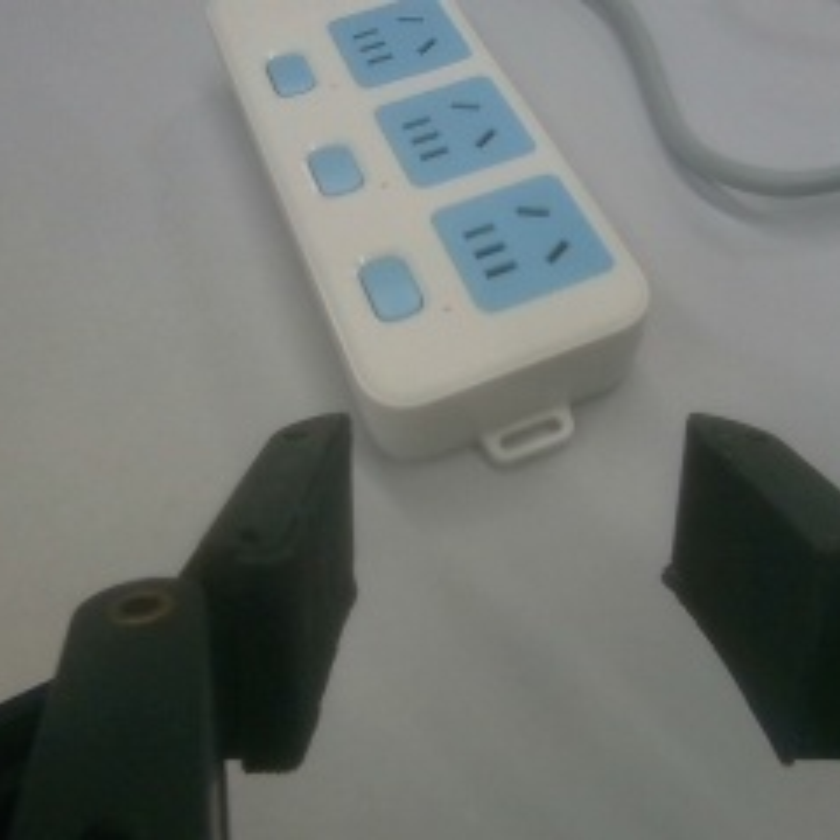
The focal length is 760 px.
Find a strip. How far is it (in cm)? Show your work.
Location: (439, 211)
Endpoints: (301, 256), (558, 154)
Apparent size = √((558 - 301)² + (256 - 154)²) = 277 px
True size ≈ 7.0 cm
Distance from the camera = focal length × true size / apparent size = 760 × 7.0 / 277 = 19.2 cm
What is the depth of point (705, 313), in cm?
20.4
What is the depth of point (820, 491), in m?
0.080
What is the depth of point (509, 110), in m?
0.201
